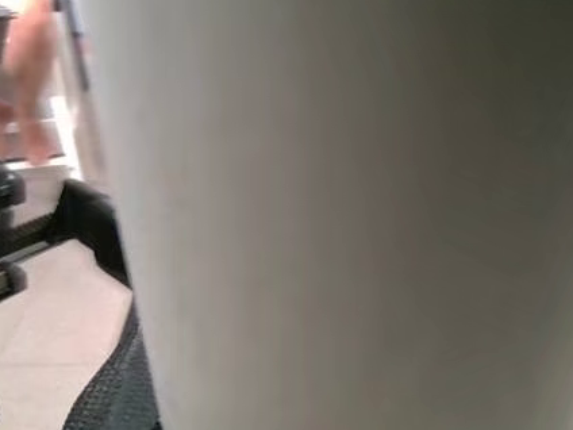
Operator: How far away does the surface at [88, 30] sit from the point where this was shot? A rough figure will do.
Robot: Around 5cm.
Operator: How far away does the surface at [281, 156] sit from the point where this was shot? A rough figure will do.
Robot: Around 4cm.
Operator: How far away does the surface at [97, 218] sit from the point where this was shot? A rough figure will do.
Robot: Around 20cm.
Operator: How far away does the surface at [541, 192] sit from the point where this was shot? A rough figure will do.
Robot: Around 4cm.
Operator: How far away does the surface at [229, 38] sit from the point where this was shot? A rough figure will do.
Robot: Around 4cm.
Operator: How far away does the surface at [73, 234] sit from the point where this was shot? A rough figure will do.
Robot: Around 21cm.
